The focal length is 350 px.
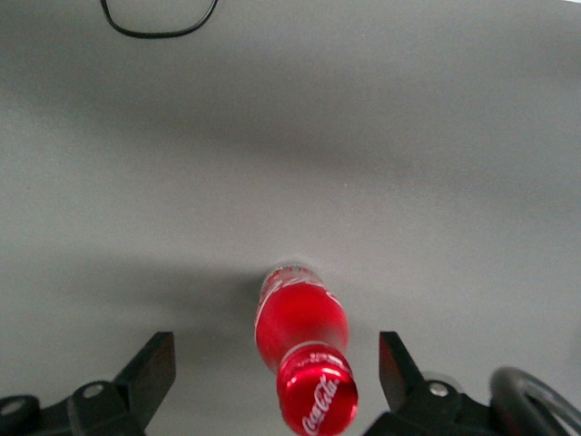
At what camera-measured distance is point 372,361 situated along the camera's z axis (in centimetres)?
29.8

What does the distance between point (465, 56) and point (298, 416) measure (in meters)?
0.32

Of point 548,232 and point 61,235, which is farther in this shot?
point 548,232

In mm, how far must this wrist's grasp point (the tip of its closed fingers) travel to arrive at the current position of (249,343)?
146

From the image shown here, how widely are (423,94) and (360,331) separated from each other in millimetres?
213

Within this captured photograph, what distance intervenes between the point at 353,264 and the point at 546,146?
0.21m

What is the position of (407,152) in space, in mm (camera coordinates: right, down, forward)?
(98, -58, 303)

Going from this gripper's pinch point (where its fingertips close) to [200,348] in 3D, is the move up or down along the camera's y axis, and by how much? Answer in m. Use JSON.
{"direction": "down", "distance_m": 0.053}

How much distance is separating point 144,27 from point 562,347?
458 millimetres

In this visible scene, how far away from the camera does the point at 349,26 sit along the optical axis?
301mm

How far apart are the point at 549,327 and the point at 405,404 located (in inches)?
11.97

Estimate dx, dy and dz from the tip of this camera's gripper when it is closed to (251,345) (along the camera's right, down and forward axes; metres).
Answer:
(-0.026, 0.052, 0.134)

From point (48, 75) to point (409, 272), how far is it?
0.34 meters

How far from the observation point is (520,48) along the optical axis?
0.31m

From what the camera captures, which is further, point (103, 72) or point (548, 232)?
point (548, 232)

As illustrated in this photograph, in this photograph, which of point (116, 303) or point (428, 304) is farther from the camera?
point (428, 304)

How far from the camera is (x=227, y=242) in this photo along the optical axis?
0.950 ft

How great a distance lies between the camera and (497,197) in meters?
0.31

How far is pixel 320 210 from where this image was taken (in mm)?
297

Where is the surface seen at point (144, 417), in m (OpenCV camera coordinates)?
(-0.049, 0.065, 0.113)

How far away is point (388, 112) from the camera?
0.30 metres

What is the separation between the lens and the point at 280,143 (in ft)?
0.97

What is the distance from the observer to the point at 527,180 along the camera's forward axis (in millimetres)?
312

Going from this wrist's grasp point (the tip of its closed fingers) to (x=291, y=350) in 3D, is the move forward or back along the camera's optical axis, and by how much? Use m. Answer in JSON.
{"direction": "back", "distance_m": 0.028}

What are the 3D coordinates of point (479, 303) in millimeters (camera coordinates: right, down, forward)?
(164, 76, 307)
